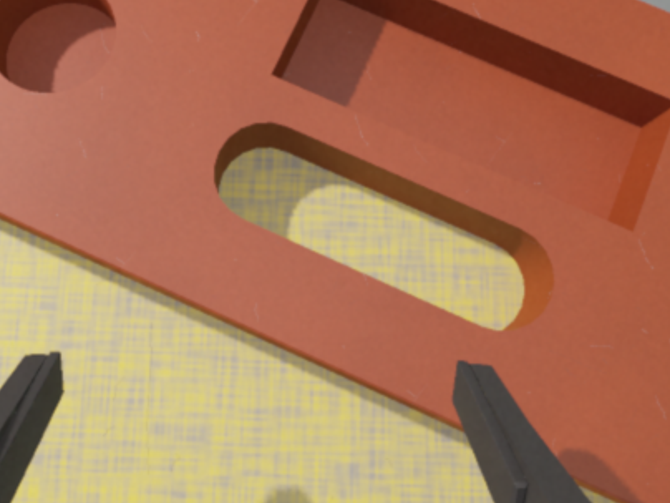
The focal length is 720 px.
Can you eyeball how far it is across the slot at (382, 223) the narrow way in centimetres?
2.3

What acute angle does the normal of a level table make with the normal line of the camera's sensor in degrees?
12

